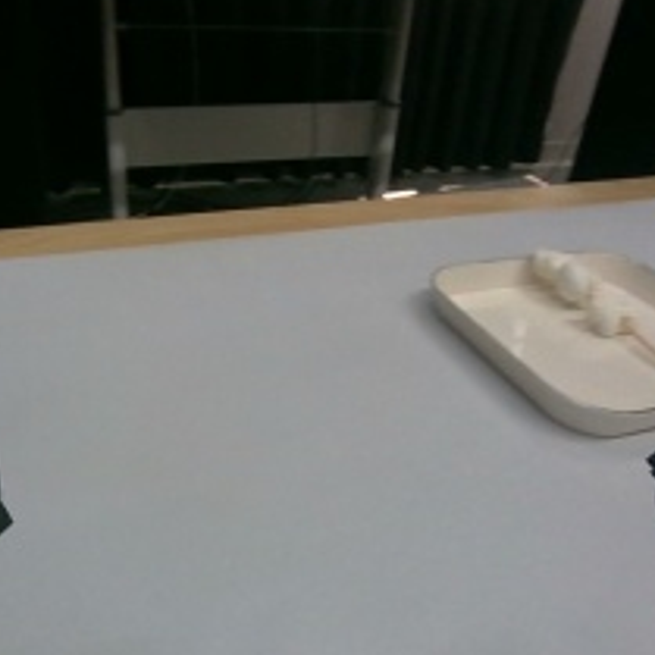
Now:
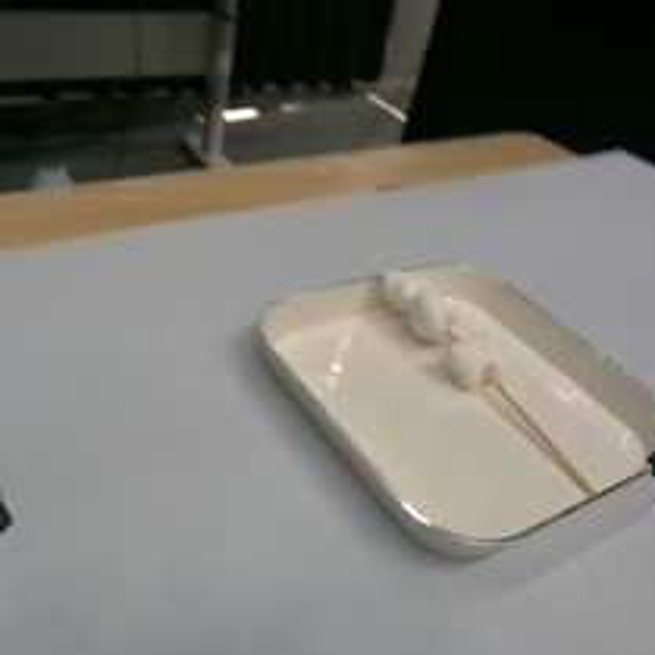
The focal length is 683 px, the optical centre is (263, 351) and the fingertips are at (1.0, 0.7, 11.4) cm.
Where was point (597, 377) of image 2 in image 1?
out of view
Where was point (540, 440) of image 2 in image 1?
out of view
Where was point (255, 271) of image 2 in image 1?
[426, 257]
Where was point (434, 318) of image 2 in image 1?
[577, 282]
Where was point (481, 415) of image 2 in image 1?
[618, 355]
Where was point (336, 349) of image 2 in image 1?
[495, 306]
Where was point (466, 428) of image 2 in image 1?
[606, 363]
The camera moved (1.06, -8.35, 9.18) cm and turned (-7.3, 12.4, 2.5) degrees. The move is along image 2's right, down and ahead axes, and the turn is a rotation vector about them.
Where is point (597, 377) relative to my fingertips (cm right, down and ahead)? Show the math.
In image 1: out of view, so can't triangulate
Depth ~ 32.4 cm
Right of the camera = (x - centre x) * depth / focal length = (597 - 263) * 32.4 / 683 = 15.8 cm
Down from the camera = (y - centre y) * depth / focal length = (377 - 351) * 32.4 / 683 = 1.2 cm
From the fingertips = (right, down, depth) - fingertips = (15.8, 1.2, 32.4) - (1.0, 0.7, 11.4) = (14.8, 0.5, 21.0) cm
Is that point where the fingertips would close? no
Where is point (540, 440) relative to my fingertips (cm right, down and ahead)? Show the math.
In image 1: out of view, so can't triangulate
Depth ~ 29.8 cm
Right of the camera = (x - centre x) * depth / focal length = (540 - 263) * 29.8 / 683 = 12.1 cm
Down from the camera = (y - centre y) * depth / focal length = (440 - 351) * 29.8 / 683 = 3.9 cm
From the fingertips = (right, down, depth) - fingertips = (12.1, 3.9, 29.8) - (1.0, 0.7, 11.4) = (11.1, 3.2, 18.4) cm
Is that point where the fingertips would close? no
